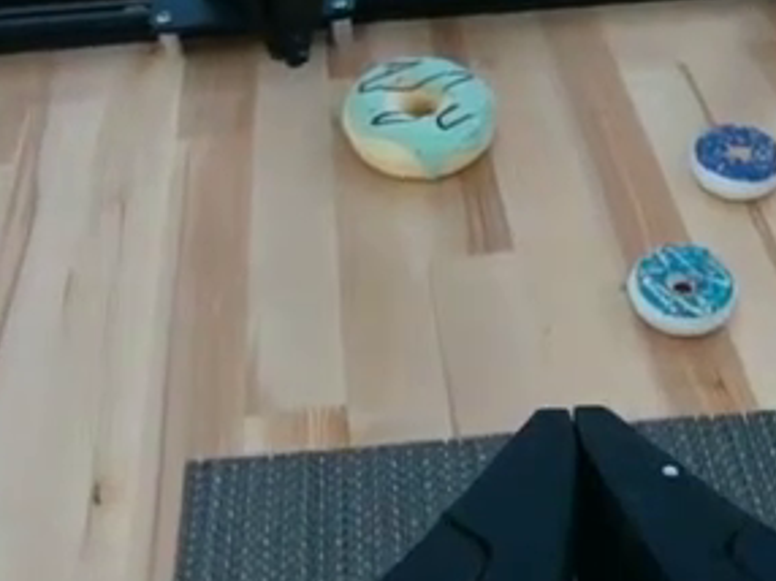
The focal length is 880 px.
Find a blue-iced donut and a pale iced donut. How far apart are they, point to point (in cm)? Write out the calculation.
Blue-iced donut: pixel (682, 286), depth: about 41.0 cm
Pale iced donut: pixel (421, 109), depth: about 47.2 cm
Difference across the image: about 15.8 cm
Depth difference = 47.2 - 41.0 = 6.2 cm
Total distance = sqrt(difference across the image^2 + depth difference^2) = sqrt(15.8^2 + 6.2^2) = 17.0 cm
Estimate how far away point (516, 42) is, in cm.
56.1
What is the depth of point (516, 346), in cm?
40.2
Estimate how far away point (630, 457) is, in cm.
8.9
